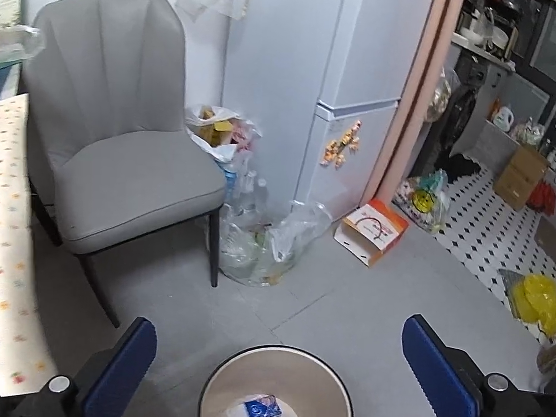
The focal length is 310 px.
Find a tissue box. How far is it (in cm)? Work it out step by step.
Location: (371, 229)
Edges: (350, 213), (391, 246)
Size in the image = √((391 − 350)² + (246 − 213)²) = 53 px
Physical size ≈ 21.7 cm
Distance = focal length × physical size / size in the image = 310 × 21.7 / 53 = 126.9 cm
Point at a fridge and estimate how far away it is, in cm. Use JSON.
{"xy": [323, 45], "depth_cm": 72.8}
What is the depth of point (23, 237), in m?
0.205
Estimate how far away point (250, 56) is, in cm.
94.3
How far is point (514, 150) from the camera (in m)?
1.997
